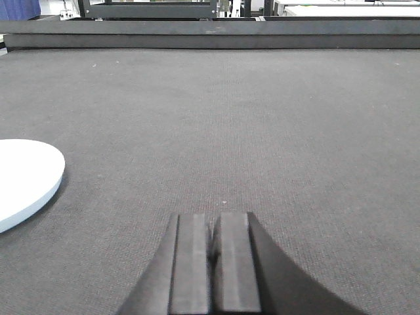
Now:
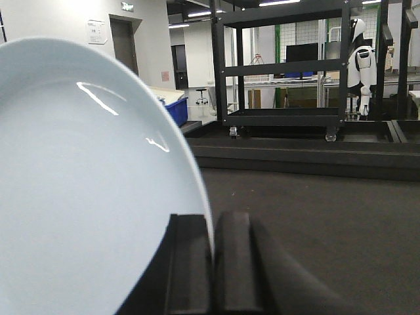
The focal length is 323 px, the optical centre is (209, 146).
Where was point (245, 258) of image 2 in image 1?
on the gripper
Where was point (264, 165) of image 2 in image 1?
[132, 41]
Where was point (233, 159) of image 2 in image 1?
[94, 35]
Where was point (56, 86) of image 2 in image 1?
out of view
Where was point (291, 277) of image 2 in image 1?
on the gripper
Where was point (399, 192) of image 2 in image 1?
[262, 56]
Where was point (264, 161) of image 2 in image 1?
[131, 36]
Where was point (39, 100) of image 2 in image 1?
out of view
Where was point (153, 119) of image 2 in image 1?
out of view
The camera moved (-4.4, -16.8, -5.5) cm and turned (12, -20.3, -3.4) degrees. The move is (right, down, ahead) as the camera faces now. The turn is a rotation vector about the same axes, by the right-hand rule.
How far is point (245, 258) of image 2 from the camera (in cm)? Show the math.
Match in image 1: it moves with the camera, so can't triangulate
Depth by eye ≈ 9.1 cm
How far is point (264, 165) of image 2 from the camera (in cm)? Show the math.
Match in image 1: (132, 41)
Lens distortion: small
Without the rotation = (132, 41) rotated by (-12, 20.3, 3.4) degrees = (253, 113)
Disparity in y = 113 - 165 = -52 px
Pixels from centre = 113 - 146 = -33 px
Depth = (focal length · move down - pixels from centre · move ahead) / disparity = (323 · (-16.8) - (-33) · (-5.5)) / (-52) = (-5426.4 - 181.5) / (-52) = -5607.9 / (-52) = 107.8 cm
